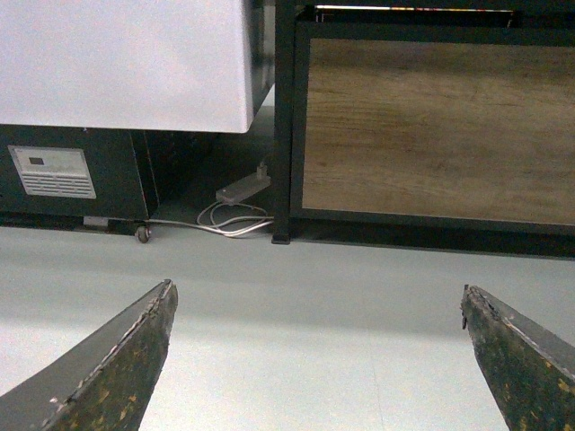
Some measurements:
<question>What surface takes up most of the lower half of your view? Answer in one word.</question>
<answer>Floor</answer>
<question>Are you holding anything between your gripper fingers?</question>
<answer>No, nothing is there.</answer>
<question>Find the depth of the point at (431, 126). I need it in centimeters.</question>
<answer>81.5 cm</answer>
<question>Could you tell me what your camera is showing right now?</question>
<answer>Two dark, textured gripper fingers reach in over a pale, shiny floor, with black-framed furniture, a wooden panel and some white cables behind them.</answer>
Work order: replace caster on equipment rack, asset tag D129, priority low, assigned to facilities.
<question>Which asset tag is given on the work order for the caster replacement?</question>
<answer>D129</answer>
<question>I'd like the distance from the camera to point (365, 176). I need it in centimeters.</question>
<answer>88.9 cm</answer>
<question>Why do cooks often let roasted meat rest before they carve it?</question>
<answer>Resting helps the meat keep its juices instead of losing them when it is cut.</answer>
